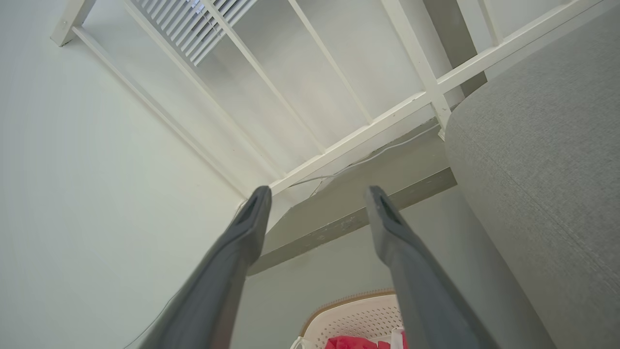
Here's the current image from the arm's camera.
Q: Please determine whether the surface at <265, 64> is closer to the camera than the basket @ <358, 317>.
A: No.
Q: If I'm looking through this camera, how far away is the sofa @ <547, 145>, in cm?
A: 24.0 cm.
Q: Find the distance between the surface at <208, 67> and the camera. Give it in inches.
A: 38.3 in.
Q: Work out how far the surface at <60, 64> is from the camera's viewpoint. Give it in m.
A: 0.737 m.
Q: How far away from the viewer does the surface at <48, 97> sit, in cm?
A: 72.7 cm.
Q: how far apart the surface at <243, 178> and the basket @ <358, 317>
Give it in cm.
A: 72.6 cm.
